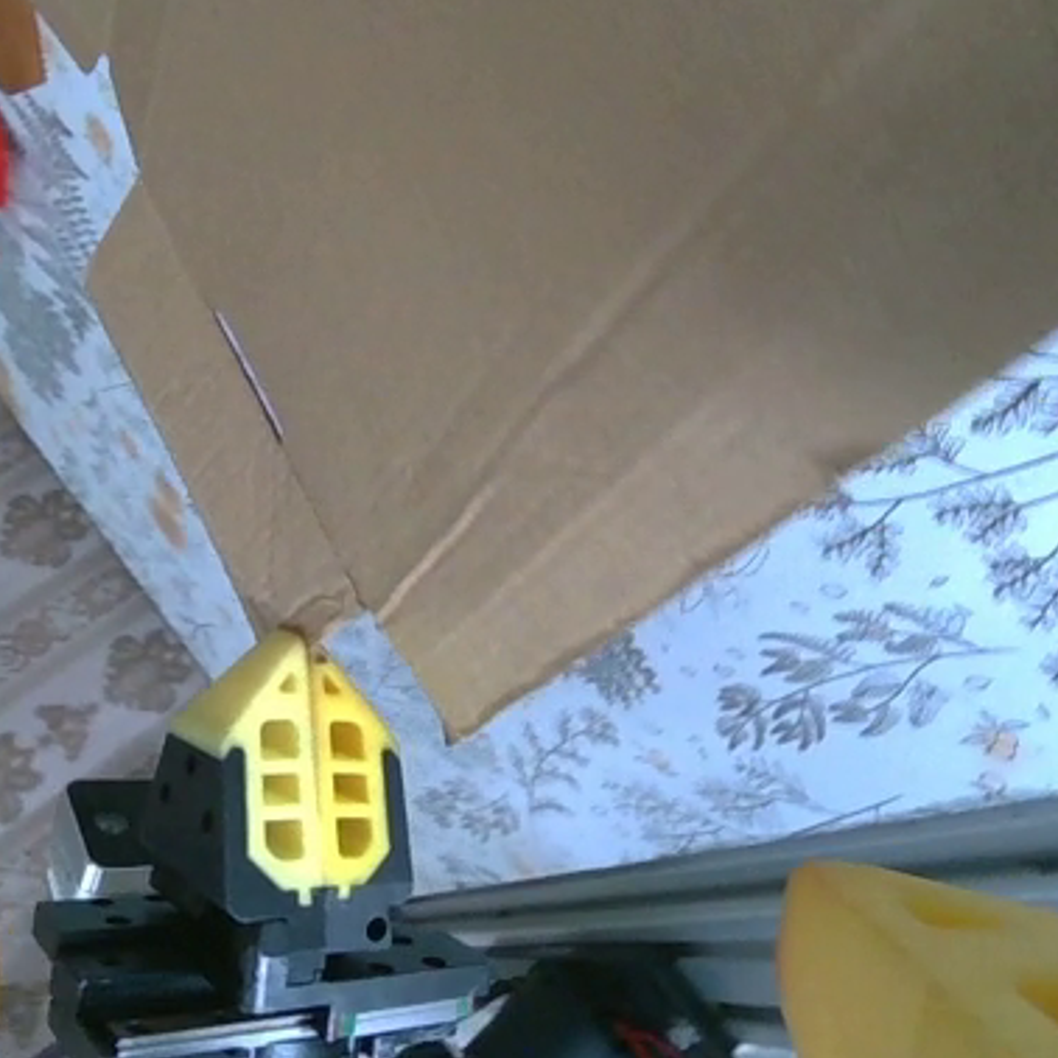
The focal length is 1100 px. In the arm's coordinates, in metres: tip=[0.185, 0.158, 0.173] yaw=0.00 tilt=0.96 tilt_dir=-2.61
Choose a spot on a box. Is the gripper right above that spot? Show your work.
Box: at (586, 172)
Spot straight below the gripper: (967, 426)
Error right in the image ≈ -0.070 m
Error up in the image ≈ -0.003 m
Image right, in the arm's axes = (cos(yaw), sin(yaw)) = (cos(0.00), sin(0.00)) = (1.000, 0.000)
Image up, in the arm's axes = (-sin(yaw), cos(yaw)) = (0.000, 1.000)
Move = error right * image right + error up * image up = -0.070 * (1.000, 0.000) + (-0.003) * (0.000, 1.000) = (-0.070, -0.003) m
Goal = tip + move = (0.185, 0.158) + (-0.070, -0.003) = (0.115, 0.155) m
Distance to move = sqrt((-0.070)^2 + (-0.003)^2) = 0.070 m
Lined up (within 0.02 m)? 0.070 >= 0.02, so no
